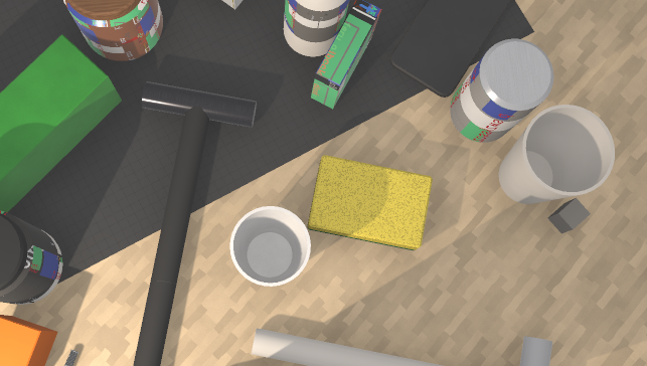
**The box at (345,52) is how far from the camera?
A. 29.7 in B. 44.0 in C. 20.0 in**
A. 29.7 in

**Checking: how far is point (581,115) from the box at (345,52)?
A. 8.6 in B. 4.2 in**
A. 8.6 in

**camera to the block at (569,215) distance pls
A. 64.3 in B. 133.6 in C. 277.3 in D. 31.0 in**
D. 31.0 in

